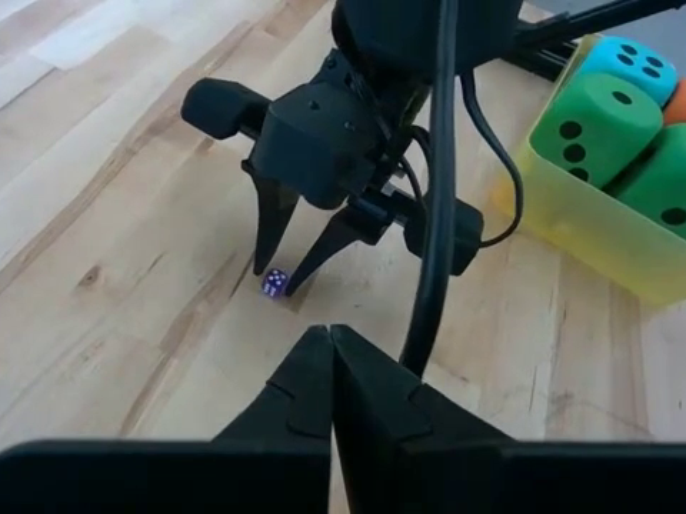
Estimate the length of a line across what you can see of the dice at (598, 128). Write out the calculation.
True span ≈ 8.1 cm
Opposite edges: (556, 97), (635, 156)
Span in the image = √((635 − 556)² + (156 − 97)²) = 99 px
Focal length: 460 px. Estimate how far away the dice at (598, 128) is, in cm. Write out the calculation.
Depth = focal length × true span ÷ span in the image = 460 × 8.1 ÷ 99 = 37.6 cm
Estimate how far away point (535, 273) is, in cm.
37.2
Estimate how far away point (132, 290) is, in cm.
29.3
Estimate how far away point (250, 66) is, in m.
0.44
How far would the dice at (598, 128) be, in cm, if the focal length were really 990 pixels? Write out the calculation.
Depth = focal length × true span ÷ span in the image = 990 × 8.1 ÷ 99 = 81.0 cm
